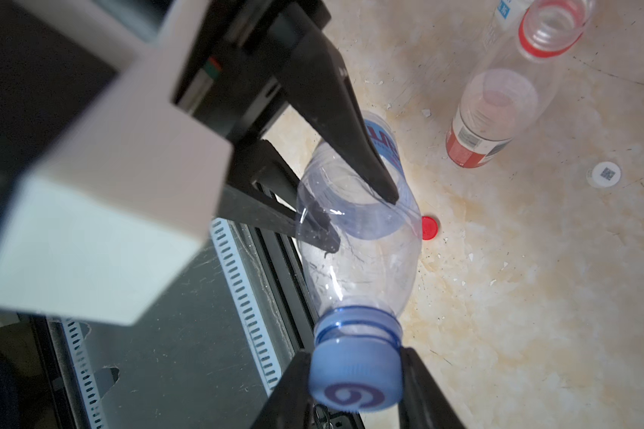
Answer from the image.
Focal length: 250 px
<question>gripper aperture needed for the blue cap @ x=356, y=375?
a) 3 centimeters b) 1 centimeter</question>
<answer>a</answer>
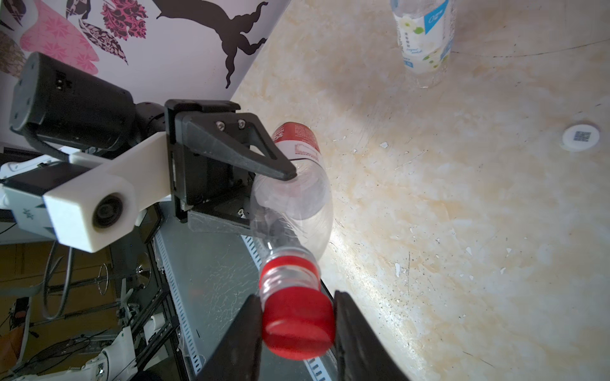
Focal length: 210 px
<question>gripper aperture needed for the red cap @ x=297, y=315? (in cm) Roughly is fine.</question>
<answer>3 centimeters</answer>
